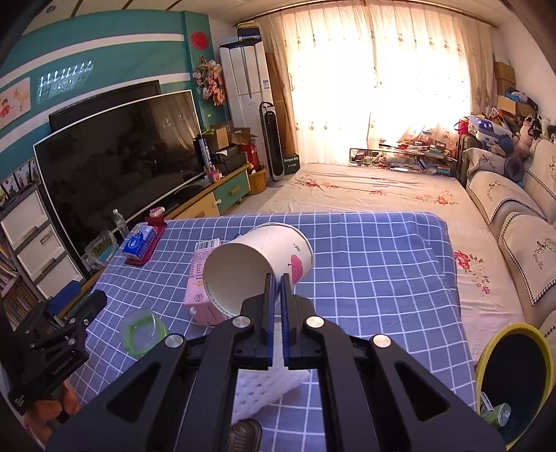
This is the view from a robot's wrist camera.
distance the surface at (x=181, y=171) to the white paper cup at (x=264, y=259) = 187.2 cm
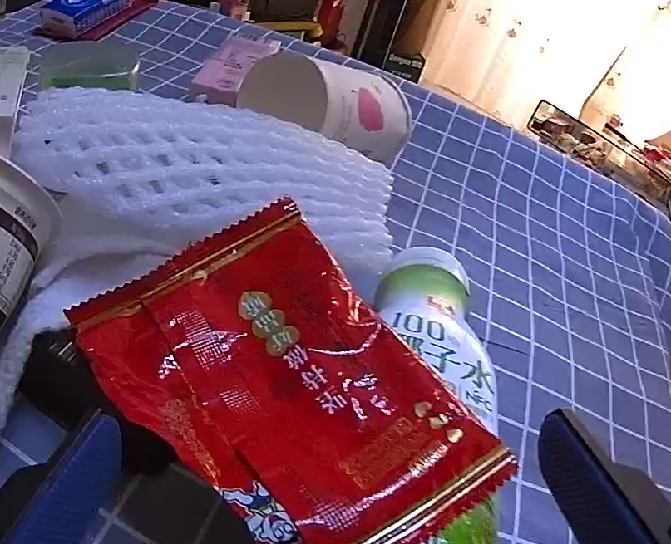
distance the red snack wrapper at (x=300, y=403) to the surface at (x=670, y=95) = 275.2 cm
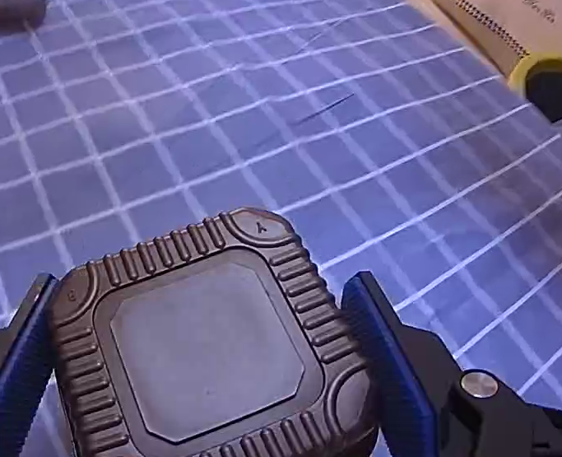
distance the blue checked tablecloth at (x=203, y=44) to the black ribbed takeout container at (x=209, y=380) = 20.1 cm
